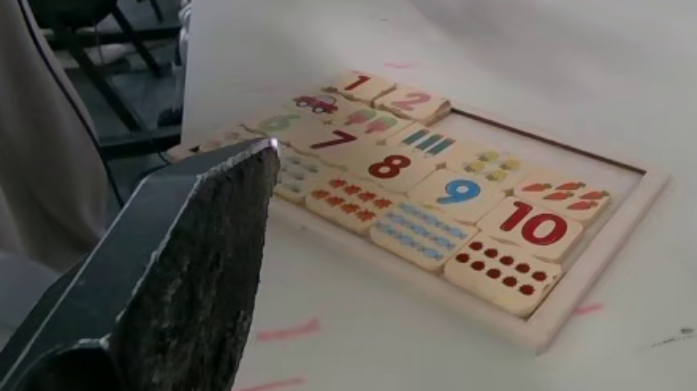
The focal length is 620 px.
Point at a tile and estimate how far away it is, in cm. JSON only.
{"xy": [491, 269], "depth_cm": 21.8}
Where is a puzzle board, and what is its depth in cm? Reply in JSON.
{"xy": [491, 198], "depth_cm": 25.7}
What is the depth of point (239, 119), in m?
0.334
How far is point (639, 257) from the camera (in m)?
0.230
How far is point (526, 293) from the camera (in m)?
0.207
